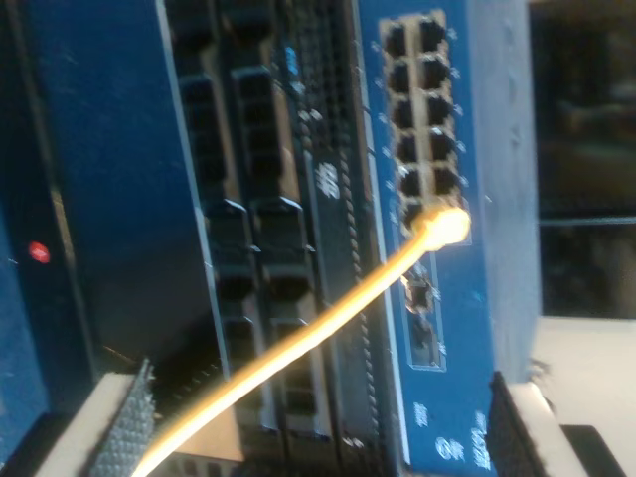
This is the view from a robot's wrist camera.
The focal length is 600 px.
### Of the spot at pixel (110, 173) and the spot at pixel (321, 54), which has the smaller depth?
the spot at pixel (321, 54)

### What's the camera depth reading for the spot at pixel (70, 393)? A rough figure will do.
0.36 m

### If I'm looking through this camera, how far away is the spot at pixel (305, 66)? A rough figure will do.
0.25 m

### Depth to the spot at pixel (79, 250), please. A rough figure will do.
0.35 m

### Which is closer to the camera if you compare the spot at pixel (86, 100) and the spot at pixel (513, 22)?
the spot at pixel (513, 22)

### how far the spot at pixel (70, 393) from the spot at pixel (513, 22)
A rough figure will do.
0.33 m

